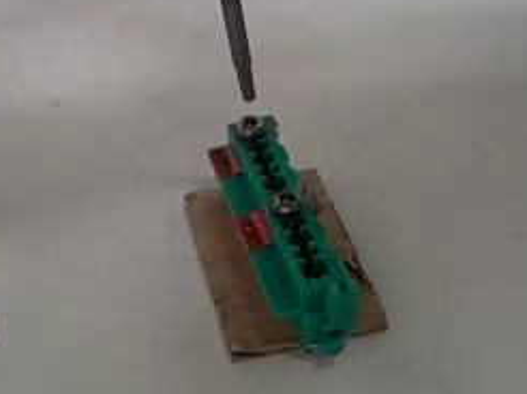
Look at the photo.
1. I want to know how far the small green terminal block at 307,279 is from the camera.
The small green terminal block at 307,279 sits 14.4 centimeters from the camera.
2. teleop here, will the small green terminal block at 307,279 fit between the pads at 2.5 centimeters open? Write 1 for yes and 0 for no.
1
